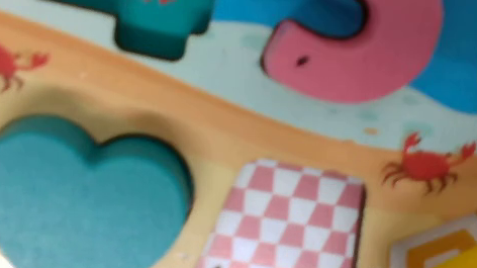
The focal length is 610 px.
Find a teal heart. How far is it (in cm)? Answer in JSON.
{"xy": [75, 205], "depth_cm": 10.8}
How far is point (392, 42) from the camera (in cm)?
10.2
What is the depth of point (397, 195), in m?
0.12
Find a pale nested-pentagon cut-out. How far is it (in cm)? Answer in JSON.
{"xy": [438, 250], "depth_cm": 12.3}
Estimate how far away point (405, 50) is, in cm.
10.3
